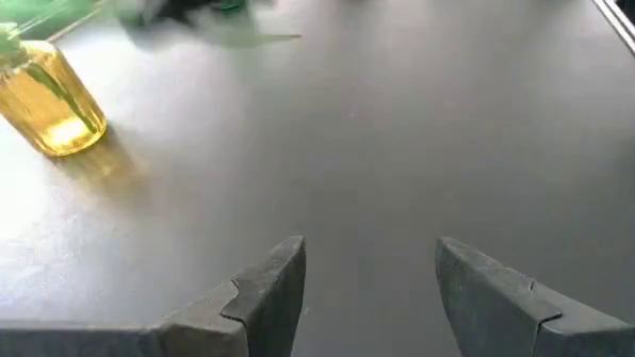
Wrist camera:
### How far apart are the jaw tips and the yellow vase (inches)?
12.5

